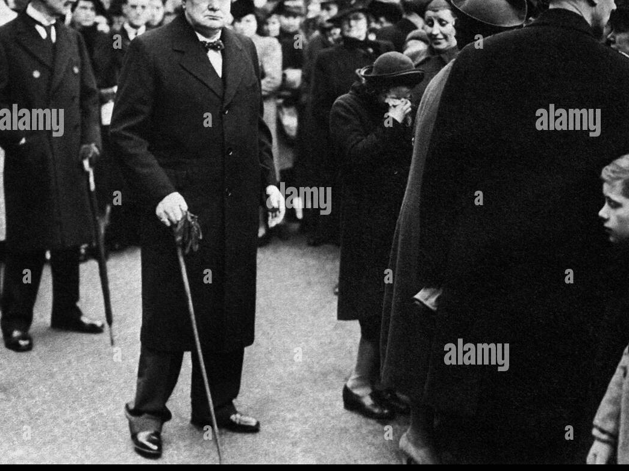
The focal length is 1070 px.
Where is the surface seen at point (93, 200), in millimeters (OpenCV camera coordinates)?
(-1423, -228, 6838)

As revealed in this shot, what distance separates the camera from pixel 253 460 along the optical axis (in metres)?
4.82

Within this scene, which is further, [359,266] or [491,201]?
[359,266]

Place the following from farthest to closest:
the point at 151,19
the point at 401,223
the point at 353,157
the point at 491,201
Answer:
the point at 151,19
the point at 353,157
the point at 401,223
the point at 491,201

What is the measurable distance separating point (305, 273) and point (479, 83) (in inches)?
194

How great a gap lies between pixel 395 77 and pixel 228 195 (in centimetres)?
107

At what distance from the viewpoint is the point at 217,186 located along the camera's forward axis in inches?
191

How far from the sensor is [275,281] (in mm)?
8257

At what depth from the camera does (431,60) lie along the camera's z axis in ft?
18.3

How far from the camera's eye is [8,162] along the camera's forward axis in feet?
21.4

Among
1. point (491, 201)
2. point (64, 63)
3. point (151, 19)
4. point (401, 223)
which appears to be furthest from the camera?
point (151, 19)

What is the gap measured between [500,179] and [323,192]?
5.67 meters

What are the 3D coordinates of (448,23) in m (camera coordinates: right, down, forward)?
(0.72, -1.13, 5.70)

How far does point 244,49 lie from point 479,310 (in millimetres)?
1911

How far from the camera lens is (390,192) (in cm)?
535

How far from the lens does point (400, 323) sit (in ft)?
14.0

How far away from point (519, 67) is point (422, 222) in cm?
69

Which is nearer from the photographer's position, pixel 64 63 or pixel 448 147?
pixel 448 147

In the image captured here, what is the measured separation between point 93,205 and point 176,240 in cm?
232

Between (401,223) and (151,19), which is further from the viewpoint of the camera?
(151,19)

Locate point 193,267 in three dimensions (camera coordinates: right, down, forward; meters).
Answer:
(-0.55, 0.15, 4.86)

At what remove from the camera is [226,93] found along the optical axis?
483cm
